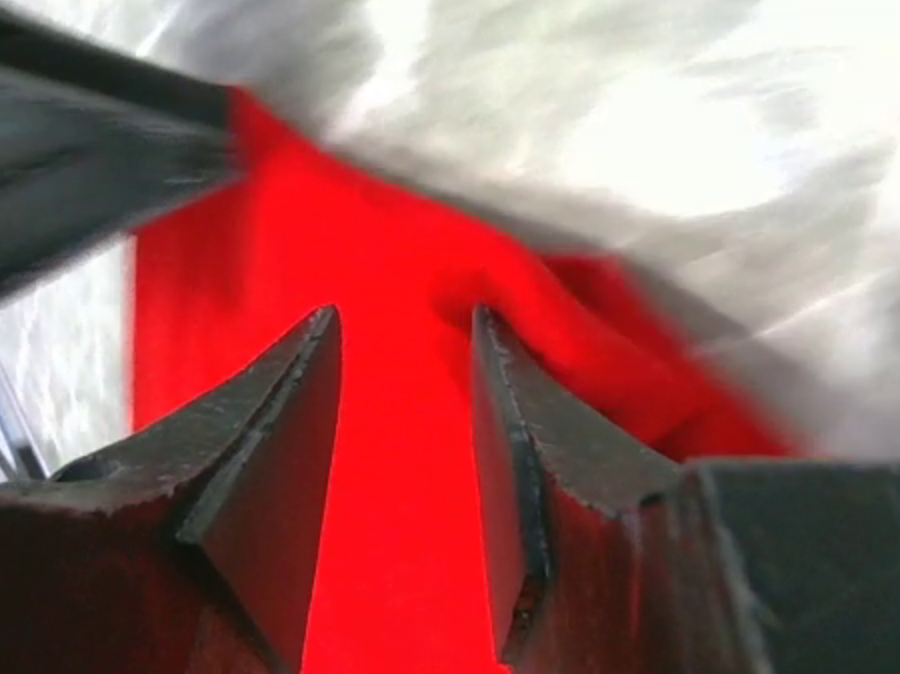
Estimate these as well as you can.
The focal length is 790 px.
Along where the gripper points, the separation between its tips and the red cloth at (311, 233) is 2 inches.
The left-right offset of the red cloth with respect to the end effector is 1 inch left.
